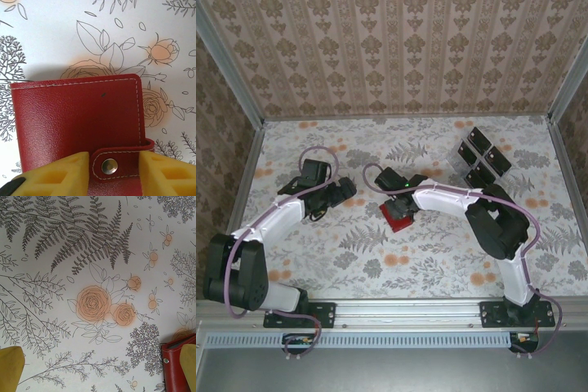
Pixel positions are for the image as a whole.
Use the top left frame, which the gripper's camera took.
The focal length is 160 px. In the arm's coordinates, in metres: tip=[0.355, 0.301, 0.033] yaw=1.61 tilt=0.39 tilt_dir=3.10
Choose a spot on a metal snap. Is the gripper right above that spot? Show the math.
Metal snap: at (110, 166)
Spot straight below the gripper: (114, 158)
Gap right in the image ~ -0.003 m
Gap up in the image ~ -0.002 m
Image right, in the arm's axes = (cos(yaw), sin(yaw)) = (cos(1.61), sin(1.61)) = (-0.039, 0.999)
Image up, in the arm's axes = (-sin(yaw), cos(yaw)) = (-0.999, -0.039)
Move = gap right * image right + gap up * image up = -0.003 * (-0.039, 0.999) + (-0.002) * (-0.999, -0.039) = (0.002, -0.003) m
Target = tip + move = (0.355, 0.301) + (0.002, -0.003) = (0.357, 0.298) m
Distance to move = sqrt(0.002**2 + (-0.003)**2) = 0.004 m
Lined up (within 0.02 m)? 0.004 < 0.02, so yes
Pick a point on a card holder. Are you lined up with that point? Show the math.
Card holder: at (75, 122)
Spot straight below the gripper: (114, 158)
Gap right in the image ~ -0.022 m
Gap up in the image ~ 0.022 m
Image right, in the arm's axes = (cos(yaw), sin(yaw)) = (cos(1.61), sin(1.61)) = (-0.039, 0.999)
Image up, in the arm's axes = (-sin(yaw), cos(yaw)) = (-0.999, -0.039)
Move = gap right * image right + gap up * image up = -0.022 * (-0.039, 0.999) + 0.022 * (-0.999, -0.039) = (-0.021, -0.023) m
Target = tip + move = (0.355, 0.301) + (-0.021, -0.023) = (0.334, 0.278) m
Distance to move = sqrt((-0.021)**2 + (-0.023)**2) = 0.031 m
Lined up (within 0.02 m)? 0.031 >= 0.02, so no
